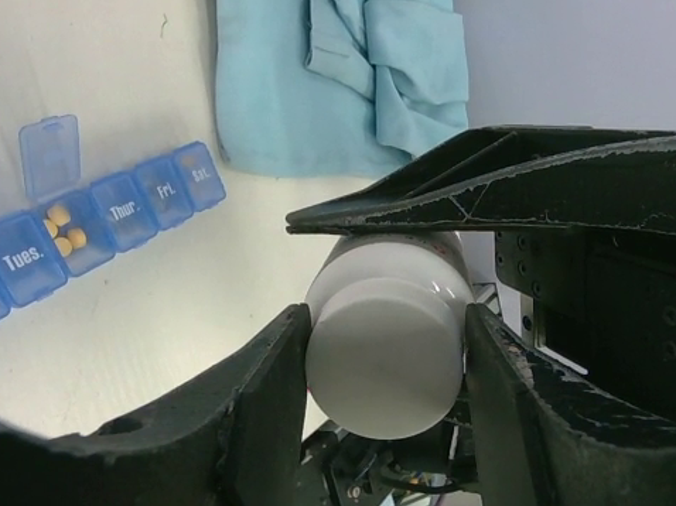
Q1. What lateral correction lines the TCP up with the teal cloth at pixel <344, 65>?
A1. Left by 0.039 metres.

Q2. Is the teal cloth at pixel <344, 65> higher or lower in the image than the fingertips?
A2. Higher.

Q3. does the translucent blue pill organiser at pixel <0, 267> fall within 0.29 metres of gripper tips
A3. Yes.

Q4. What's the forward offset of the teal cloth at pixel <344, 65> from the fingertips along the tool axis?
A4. About 0.354 metres.

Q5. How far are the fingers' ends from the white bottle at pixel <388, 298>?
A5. About 0.021 metres.

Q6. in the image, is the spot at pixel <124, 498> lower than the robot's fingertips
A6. Yes.

